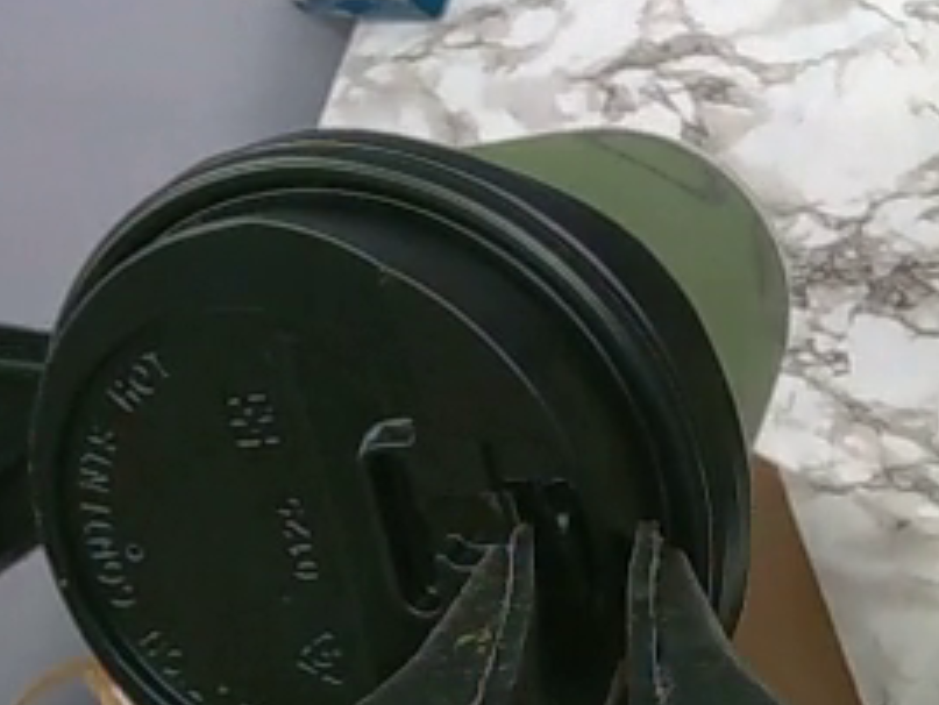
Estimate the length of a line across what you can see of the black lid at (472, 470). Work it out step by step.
Real size ≈ 8.4 cm
Edges: (38, 437), (744, 491)
Apparent size = sqrt((744 - 38)^2 + (491 - 437)^2) = 708 px
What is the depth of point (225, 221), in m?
0.142
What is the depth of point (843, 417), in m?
0.642
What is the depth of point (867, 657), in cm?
60.2
